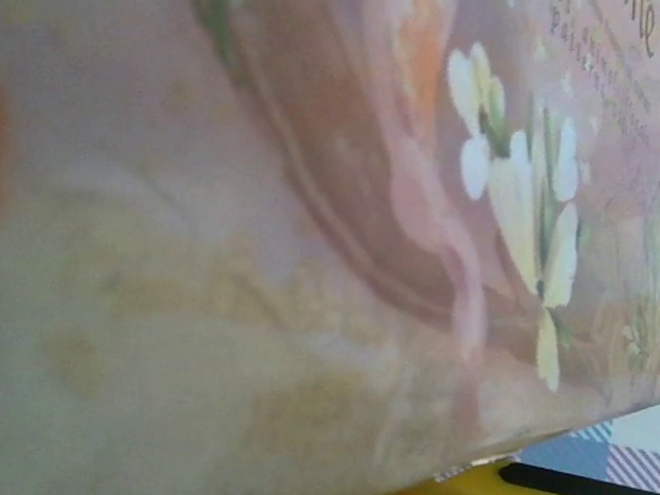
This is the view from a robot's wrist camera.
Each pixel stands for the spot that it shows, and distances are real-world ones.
The spot at pixel 500,346 and the spot at pixel 170,450 sit about 50 millimeters from each other.
In this image, the depth of the spot at pixel 617,429 is roughly 591 millimeters.
The camera sees the spot at pixel 505,229 at a depth of 80 millimeters.
The spot at pixel 518,398 appears at a camera distance of 83 millimeters.
Along the optical axis, the spot at pixel 552,122 is offset behind the spot at pixel 177,171 by 47 millimeters.
For the spot at pixel 170,450 versus the spot at pixel 500,346, closer to the camera is the spot at pixel 170,450.
